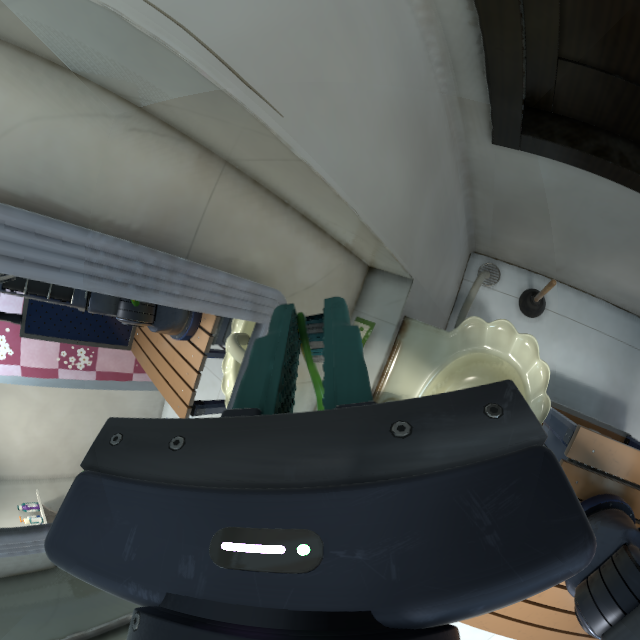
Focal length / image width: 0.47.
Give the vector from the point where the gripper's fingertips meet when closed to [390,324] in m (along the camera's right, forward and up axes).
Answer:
(0.151, 0.470, -0.011)

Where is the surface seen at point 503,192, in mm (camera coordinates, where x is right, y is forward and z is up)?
(523, 702, 364)

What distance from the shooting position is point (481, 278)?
117.3cm

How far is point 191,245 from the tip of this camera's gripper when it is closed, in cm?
20.1

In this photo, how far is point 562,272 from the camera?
980mm

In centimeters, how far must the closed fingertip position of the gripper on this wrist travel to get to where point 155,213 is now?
19.8

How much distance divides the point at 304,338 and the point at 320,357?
0.015 m

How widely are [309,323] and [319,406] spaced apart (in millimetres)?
55

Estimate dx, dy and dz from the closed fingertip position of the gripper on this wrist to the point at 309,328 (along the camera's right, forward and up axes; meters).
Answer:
(-0.001, -0.004, -0.005)

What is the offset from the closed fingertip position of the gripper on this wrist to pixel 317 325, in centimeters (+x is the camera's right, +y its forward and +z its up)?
(0.3, -0.7, -0.4)

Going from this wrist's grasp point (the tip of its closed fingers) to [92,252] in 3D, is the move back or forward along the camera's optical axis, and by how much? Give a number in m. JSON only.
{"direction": "forward", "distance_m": 0.023}

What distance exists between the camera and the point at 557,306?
1081mm

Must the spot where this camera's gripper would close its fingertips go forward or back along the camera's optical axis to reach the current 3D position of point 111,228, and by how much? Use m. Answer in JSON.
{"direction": "forward", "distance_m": 0.057}

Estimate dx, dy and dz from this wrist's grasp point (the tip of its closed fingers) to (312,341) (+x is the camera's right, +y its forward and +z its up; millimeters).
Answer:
(0, -4, -12)

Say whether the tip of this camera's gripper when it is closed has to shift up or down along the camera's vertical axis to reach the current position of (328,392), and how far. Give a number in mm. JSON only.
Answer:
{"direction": "down", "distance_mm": 23}

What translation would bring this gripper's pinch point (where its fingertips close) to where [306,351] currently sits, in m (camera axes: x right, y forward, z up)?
(-0.003, -0.003, -0.017)

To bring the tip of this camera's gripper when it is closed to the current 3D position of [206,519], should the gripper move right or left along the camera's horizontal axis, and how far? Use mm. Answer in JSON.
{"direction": "left", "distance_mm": 16}

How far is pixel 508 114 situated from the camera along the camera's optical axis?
0.398 m

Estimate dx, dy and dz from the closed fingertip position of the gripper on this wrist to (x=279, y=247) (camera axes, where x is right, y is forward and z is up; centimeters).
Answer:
(-5.1, 24.8, 9.7)
